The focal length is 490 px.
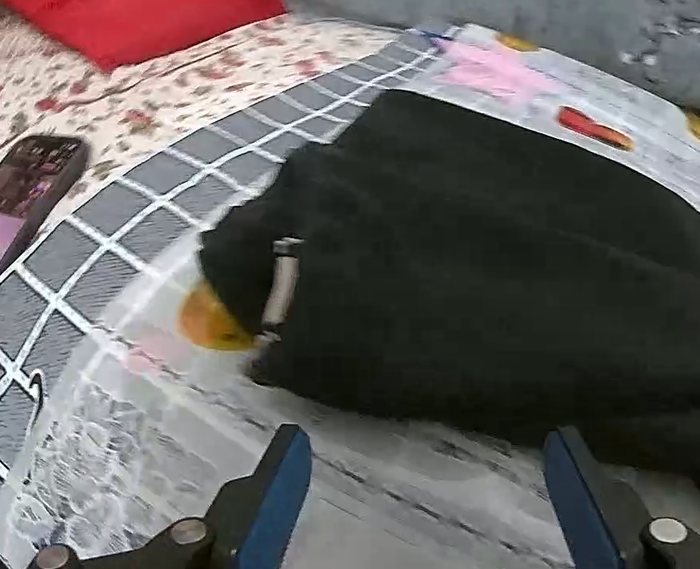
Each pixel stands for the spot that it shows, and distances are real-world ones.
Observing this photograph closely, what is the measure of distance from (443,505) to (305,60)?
1.378 feet

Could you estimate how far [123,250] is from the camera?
22.3cm

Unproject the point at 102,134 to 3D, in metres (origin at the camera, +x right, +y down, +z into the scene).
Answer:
(-0.177, -0.105, 0.303)

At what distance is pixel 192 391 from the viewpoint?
0.591 ft

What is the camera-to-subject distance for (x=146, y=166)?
274 millimetres

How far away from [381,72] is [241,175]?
0.223 m

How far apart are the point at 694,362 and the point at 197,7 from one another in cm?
57.7

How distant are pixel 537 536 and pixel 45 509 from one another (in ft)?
0.621

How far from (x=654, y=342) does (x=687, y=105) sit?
45.9 centimetres

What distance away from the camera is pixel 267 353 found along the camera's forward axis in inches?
6.34

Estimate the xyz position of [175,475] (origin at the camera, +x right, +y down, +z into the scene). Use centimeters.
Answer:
(-6.6, 6.8, 16.3)

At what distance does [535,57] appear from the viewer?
0.484 metres

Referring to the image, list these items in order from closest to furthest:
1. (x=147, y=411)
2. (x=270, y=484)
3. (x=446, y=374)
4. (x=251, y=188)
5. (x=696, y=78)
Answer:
(x=270, y=484), (x=446, y=374), (x=147, y=411), (x=251, y=188), (x=696, y=78)

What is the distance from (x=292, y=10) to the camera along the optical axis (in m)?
0.581

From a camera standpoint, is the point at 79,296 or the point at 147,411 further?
the point at 79,296

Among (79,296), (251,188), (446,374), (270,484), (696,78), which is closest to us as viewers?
(270,484)

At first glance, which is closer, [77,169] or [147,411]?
[147,411]

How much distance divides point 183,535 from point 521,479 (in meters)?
0.126

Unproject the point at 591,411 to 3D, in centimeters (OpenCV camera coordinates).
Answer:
(8.4, 4.5, 15.4)

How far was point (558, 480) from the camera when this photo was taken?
9.4cm

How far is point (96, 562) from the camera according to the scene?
71 mm

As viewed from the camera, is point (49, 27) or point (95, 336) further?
point (49, 27)

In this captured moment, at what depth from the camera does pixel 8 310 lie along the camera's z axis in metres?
0.202
